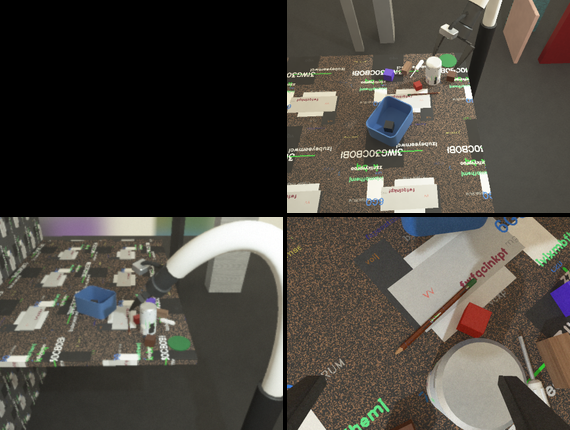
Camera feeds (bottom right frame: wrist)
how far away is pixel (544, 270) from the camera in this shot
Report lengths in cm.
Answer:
32.8 cm
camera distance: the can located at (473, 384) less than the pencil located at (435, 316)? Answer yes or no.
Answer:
Yes
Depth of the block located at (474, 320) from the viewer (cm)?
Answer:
27.0 cm
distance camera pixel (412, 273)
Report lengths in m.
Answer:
0.313 m
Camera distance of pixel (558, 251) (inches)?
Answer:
13.3 in
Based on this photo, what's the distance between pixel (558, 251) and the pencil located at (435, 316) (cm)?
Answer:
21.0 cm
